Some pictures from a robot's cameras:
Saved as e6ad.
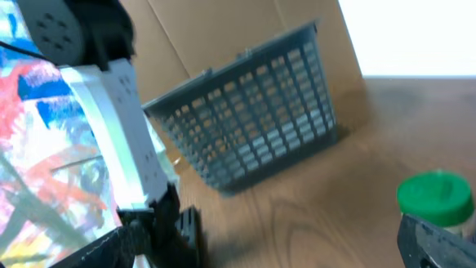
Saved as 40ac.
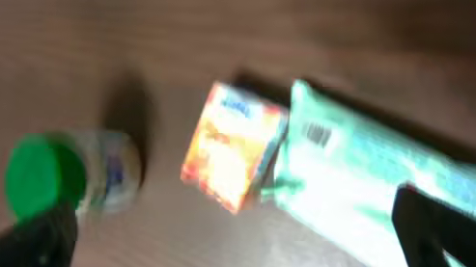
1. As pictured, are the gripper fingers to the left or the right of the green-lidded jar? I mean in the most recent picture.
right
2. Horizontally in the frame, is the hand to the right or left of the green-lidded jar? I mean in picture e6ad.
left
